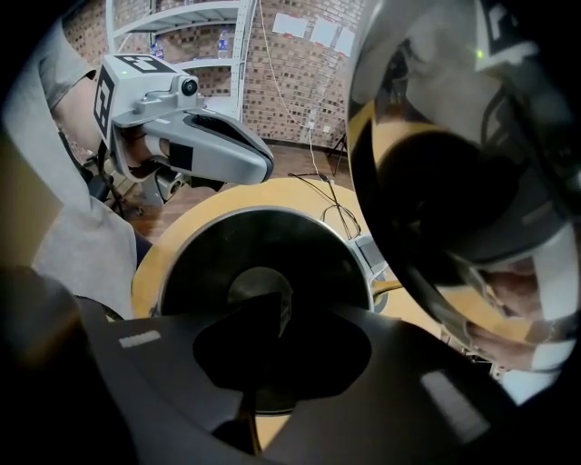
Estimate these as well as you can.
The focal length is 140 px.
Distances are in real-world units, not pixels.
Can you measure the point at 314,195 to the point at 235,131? Around 34 cm
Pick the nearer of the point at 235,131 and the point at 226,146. The point at 226,146
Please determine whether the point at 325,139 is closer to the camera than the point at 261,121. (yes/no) No
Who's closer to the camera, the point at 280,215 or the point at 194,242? The point at 194,242
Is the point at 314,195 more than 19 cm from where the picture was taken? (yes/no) Yes
